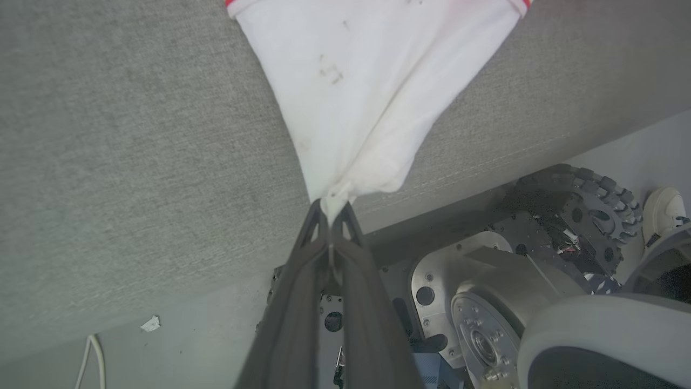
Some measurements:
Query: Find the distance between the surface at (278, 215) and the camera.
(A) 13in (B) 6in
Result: (B)
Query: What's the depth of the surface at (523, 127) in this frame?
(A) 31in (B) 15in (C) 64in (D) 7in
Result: (D)
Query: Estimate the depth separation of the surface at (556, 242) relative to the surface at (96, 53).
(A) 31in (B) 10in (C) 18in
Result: (C)
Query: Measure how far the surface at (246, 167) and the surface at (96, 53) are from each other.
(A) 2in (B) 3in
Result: (B)
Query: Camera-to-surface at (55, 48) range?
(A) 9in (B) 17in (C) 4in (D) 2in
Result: (C)
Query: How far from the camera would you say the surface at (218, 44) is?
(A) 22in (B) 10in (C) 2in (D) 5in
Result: (D)
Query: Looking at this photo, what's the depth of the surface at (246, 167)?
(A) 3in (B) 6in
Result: (B)
